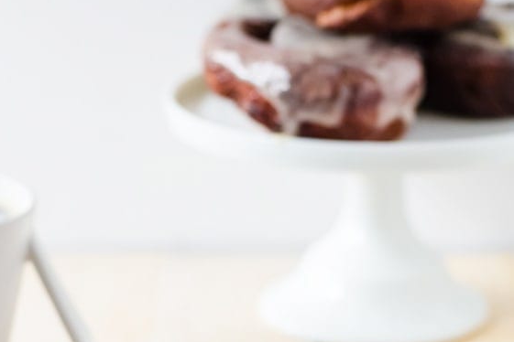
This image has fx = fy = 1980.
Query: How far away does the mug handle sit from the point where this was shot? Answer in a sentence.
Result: As far as I can tell, the mug handle is 81.6 centimeters from the camera.
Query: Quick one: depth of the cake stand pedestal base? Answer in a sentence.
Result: The cake stand pedestal base lies at roughly 94.5 centimeters from the camera.
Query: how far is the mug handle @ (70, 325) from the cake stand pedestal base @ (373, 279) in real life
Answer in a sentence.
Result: In the real scene, the cake stand pedestal base @ (373, 279) and the mug handle @ (70, 325) are separated by 19.0 centimeters, point to point.
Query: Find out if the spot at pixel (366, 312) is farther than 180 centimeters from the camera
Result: no
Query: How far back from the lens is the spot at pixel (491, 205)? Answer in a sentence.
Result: Seen from the camera, the spot at pixel (491, 205) lies at a depth of 105.1 centimeters.
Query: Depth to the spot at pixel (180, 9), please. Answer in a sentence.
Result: The depth at the spot at pixel (180, 9) is 101.8 centimeters.
